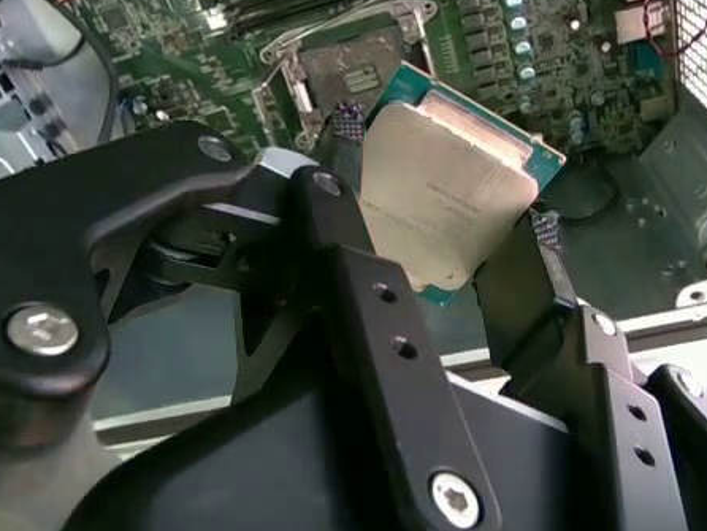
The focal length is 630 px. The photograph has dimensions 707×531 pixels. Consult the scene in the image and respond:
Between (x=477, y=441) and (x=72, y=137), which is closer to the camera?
(x=477, y=441)

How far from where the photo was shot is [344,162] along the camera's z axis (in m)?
0.13

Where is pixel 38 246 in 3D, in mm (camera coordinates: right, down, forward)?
(-35, -2, 72)

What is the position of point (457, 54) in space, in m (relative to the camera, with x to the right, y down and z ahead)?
(0.058, -0.118, 0.346)

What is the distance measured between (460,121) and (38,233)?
91mm

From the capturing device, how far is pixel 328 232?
9.8cm

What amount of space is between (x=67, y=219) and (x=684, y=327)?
0.25 metres

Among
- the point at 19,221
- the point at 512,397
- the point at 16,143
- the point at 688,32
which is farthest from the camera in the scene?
the point at 16,143

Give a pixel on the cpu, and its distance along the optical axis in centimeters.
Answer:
(444, 187), 14.4 centimeters

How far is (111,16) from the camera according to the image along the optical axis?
35.0 cm

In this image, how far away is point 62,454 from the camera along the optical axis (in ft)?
0.22

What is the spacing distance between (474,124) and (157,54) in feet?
0.91

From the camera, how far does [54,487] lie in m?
0.06

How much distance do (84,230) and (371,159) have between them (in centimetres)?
7.6

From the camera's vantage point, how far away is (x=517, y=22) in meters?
0.33

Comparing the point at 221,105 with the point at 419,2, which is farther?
the point at 221,105

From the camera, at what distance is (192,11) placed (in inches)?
13.57

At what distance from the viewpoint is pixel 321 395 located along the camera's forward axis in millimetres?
76
